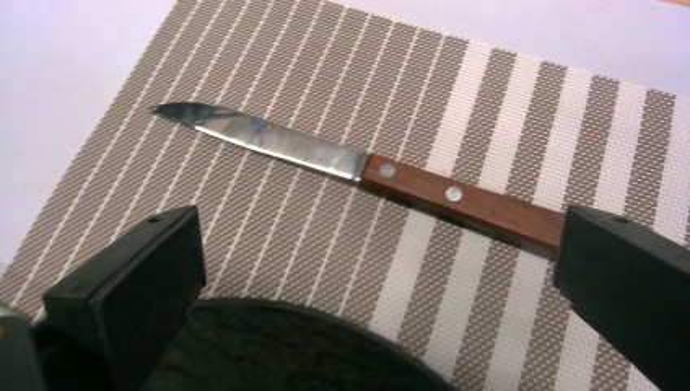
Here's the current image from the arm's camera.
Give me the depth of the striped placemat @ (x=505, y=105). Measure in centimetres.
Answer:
About 15.6 centimetres
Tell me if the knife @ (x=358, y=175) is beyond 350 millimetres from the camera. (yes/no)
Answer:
No
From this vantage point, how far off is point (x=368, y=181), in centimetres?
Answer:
About 14.1 centimetres
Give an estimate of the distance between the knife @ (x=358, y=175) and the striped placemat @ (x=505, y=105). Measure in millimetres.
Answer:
About 73 millimetres
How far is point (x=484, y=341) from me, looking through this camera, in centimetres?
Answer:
About 12.8 centimetres
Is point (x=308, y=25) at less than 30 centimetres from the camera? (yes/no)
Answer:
Yes
